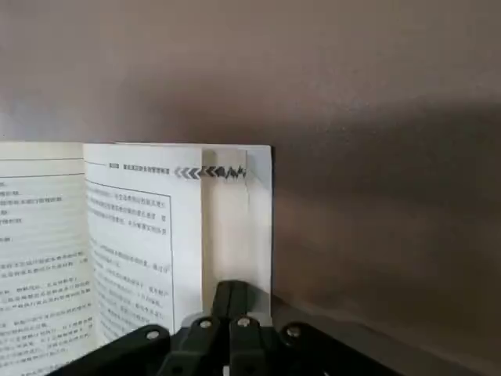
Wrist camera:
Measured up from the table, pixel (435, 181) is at 0.0 cm.
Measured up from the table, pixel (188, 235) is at 2.2 cm.
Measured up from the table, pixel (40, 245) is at 6.4 cm.
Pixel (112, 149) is 3.3 cm above the table.
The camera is 10.5 cm above the table.
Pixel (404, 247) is 0.0 cm above the table.
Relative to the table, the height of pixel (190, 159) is 2.2 cm.
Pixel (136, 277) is 3.0 cm above the table.
